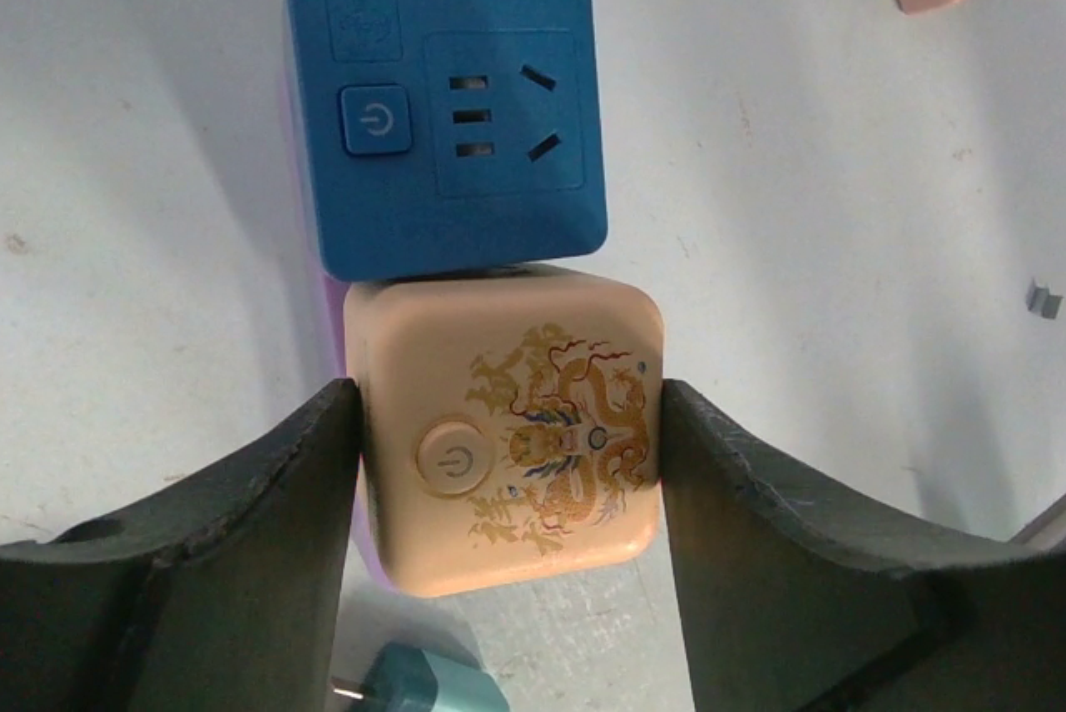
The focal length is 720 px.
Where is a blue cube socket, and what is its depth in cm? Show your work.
Location: (438, 52)
Edge pixels: (293, 122), (596, 100)
Apparent size = √((596 - 293)² + (122 - 100)²) = 304 px
Physical size ≈ 6.0 cm
Distance from the camera = focal length × physical size / apparent size = 720 × 6.0 / 304 = 14.2 cm
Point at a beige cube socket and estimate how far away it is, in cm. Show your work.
Location: (502, 357)
Edge pixels: (496, 271), (532, 577)
Apparent size = √((532 - 496)² + (577 - 271)²) = 308 px
Physical size ≈ 5.7 cm
Distance from the camera = focal length × physical size / apparent size = 720 × 5.7 / 308 = 13.3 cm
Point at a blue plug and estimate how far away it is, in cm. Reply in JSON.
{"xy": [428, 671], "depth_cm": 23.4}
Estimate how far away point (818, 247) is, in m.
0.30
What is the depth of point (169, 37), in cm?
19.5
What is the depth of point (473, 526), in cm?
12.8
